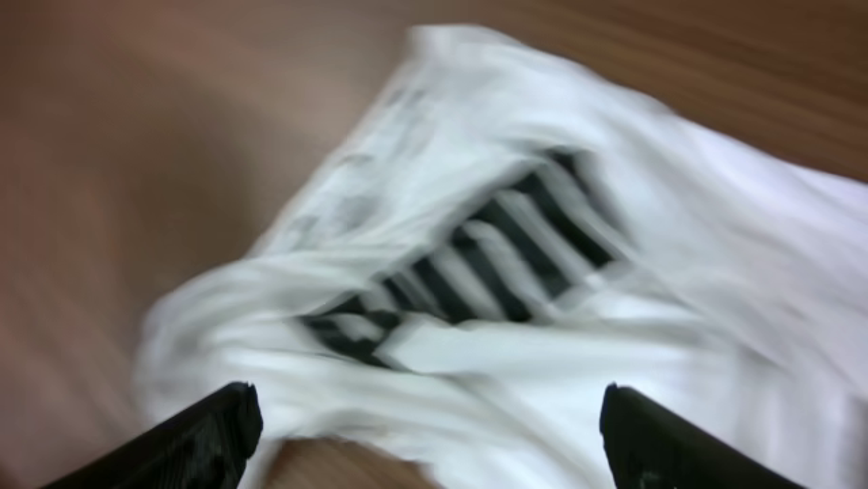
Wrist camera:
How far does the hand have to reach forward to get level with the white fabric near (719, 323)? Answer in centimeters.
Roughly 12.6 cm ahead of the tips.

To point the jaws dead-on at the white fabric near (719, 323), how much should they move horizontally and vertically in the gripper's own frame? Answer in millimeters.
It's 156 mm to the right and 67 mm down.

